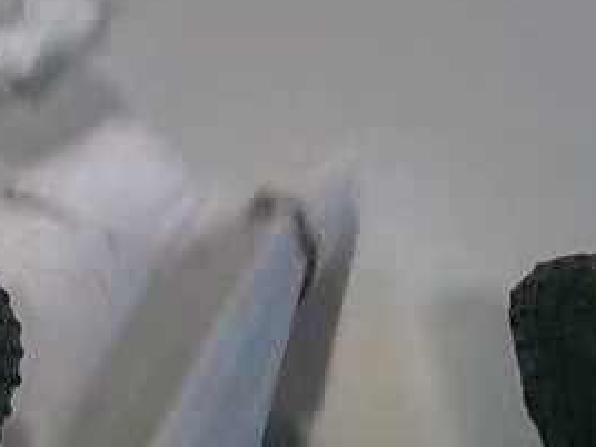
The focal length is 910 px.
Find the depth of the surface at (561, 325).
1: 4.9 cm
2: 18.0 cm
3: 9.4 cm
4: 34.5 cm
Answer: 3
Can you tell me whether the surface at (441, 361) or the surface at (530, 301) is closer to the camera?
1: the surface at (530, 301)
2: the surface at (441, 361)
Answer: 1
the camera and the surface at (47, 85) less than 7 cm apart?
1: No
2: Yes
Answer: 1
Determine whether the surface at (356, 276) is located at a distance greater than 40 cm from the camera.
1: No
2: Yes
Answer: 1
From where this photo was taken, how far away is the surface at (334, 41)?
1: 31.4 cm
2: 18.8 cm
Answer: 2
